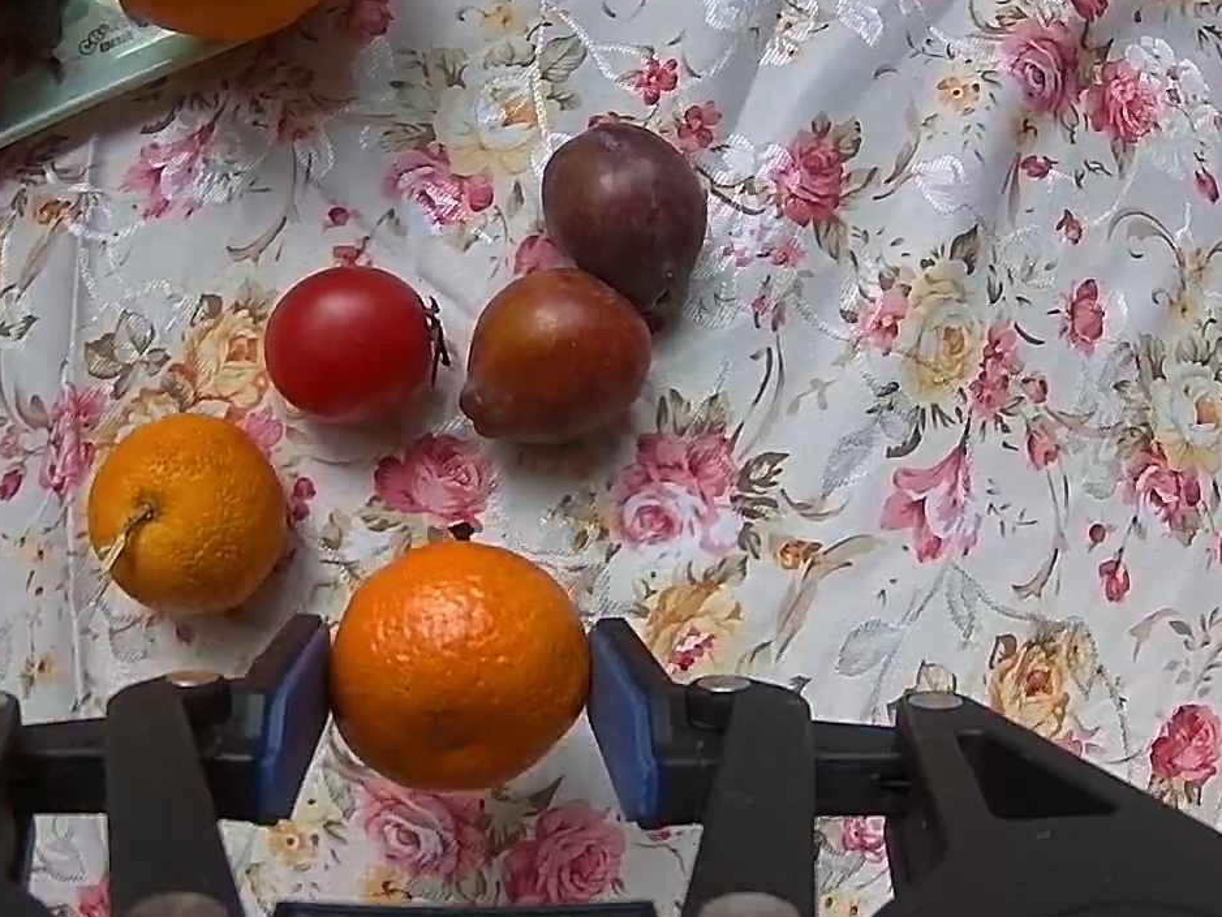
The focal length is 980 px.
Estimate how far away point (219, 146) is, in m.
0.229
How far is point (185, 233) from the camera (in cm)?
22.5
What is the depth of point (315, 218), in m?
0.223
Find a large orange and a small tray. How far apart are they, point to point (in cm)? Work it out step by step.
Large orange: at (460, 650), depth ≈ 11.9 cm
Small tray: at (63, 44), depth ≈ 23.7 cm
Difference across the image ≈ 16.9 cm
Depth difference = 23.7 - 11.9 = 11.8 cm
Distance = √(difference across the image² + depth difference²) = √(16.9² + 11.8²) = 20.6 cm
